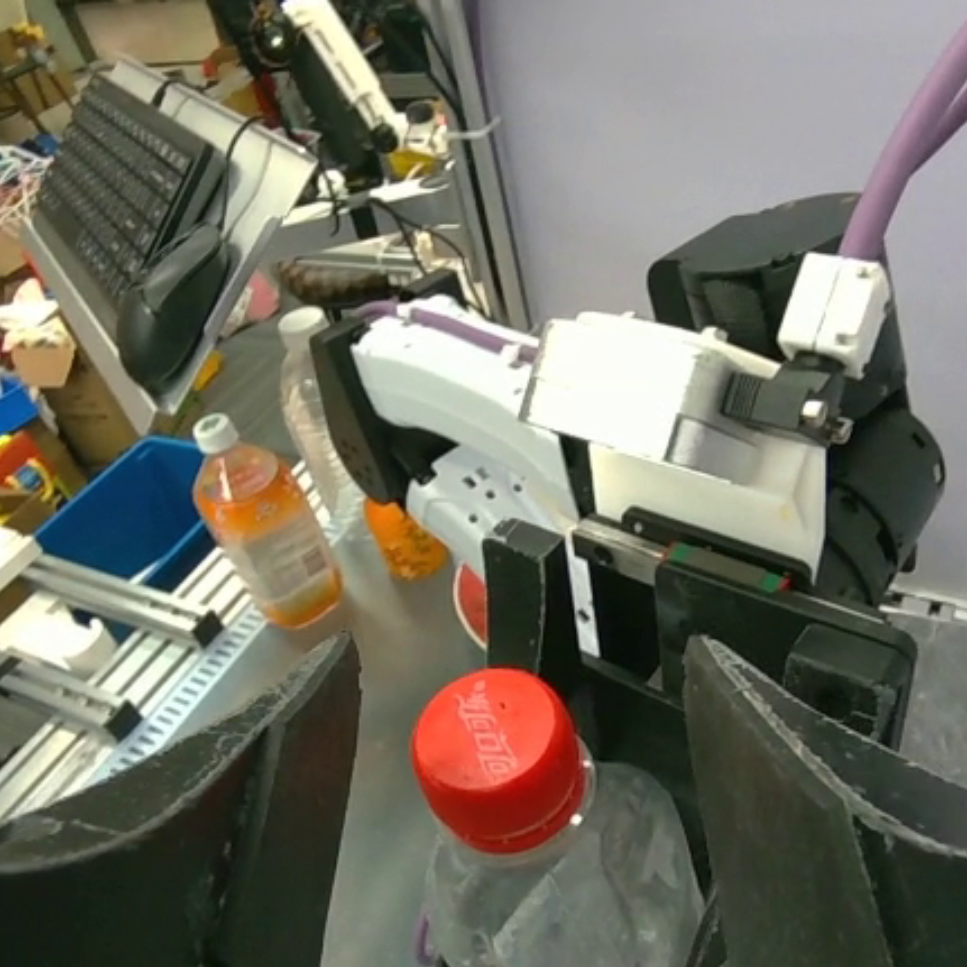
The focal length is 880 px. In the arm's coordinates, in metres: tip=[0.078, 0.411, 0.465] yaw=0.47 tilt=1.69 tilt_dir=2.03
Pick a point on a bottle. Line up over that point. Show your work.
Bottle: pixel (562, 891)
Where the gripper would land: (532, 701)
Offset right in the picture ~ 0.000 m
Offset up in the picture ~ -0.018 m
Picture right, in the arm's axes = (cos(yaw), sin(yaw)) = (cos(0.47), sin(0.47)) = (0.892, 0.453)
Picture up, in the arm's axes = (-sin(yaw), cos(yaw)) = (-0.453, 0.892)
Move = offset right * picture right + offset up * picture up = 0.000 * (0.892, 0.453) + (-0.018) * (-0.453, 0.892) = (0.008, -0.016) m
Target = tip + move = (0.078, 0.411) + (0.008, -0.016) = (0.086, 0.395) m
Length of the move = sqrt(0.008**2 + (-0.016)**2) = 0.018 m
Lined up before the move (within 0.02 m)? 0.018 < 0.02, so yes
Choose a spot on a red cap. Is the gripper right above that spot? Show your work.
Red cap: pixel (496, 750)
Where the gripper would land: (532, 701)
Offset right in the picture ~ -0.007 m
Offset up in the picture ~ -0.009 m
Picture right, in the arm's axes = (cos(yaw), sin(yaw)) = (cos(0.47), sin(0.47)) = (0.892, 0.453)
Picture up, in the arm's axes = (-sin(yaw), cos(yaw)) = (-0.453, 0.892)
Move = offset right * picture right + offset up * picture up = -0.007 * (0.892, 0.453) + (-0.009) * (-0.453, 0.892) = (-0.002, -0.011) m
Target = tip + move = (0.078, 0.411) + (-0.002, -0.011) = (0.076, 0.400) m
Length of the move = sqrt((-0.002)**2 + (-0.011)**2) = 0.011 m
Lined up (within 0.02 m)? 0.011 < 0.02, so yes
